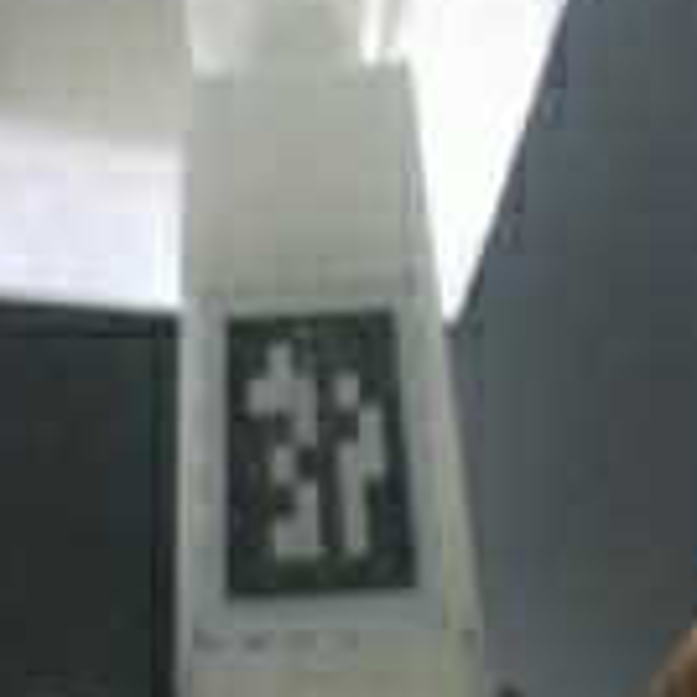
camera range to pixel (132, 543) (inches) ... 10.3
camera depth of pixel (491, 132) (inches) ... 6.0
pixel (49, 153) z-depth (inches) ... 5.5
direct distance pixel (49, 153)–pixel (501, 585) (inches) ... 8.2
